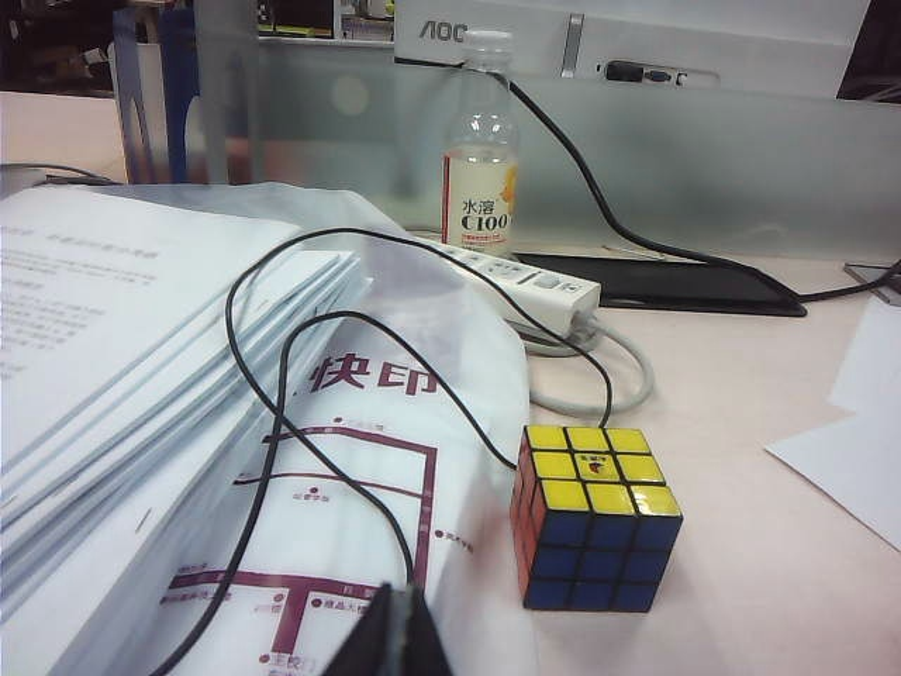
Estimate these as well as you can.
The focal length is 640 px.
1. left or right of the jaws: the white power strip near (524, 279)
right
2. From the fingertips, how far forward (along the gripper axis) is the white power strip near (524, 279)?
15.1 inches
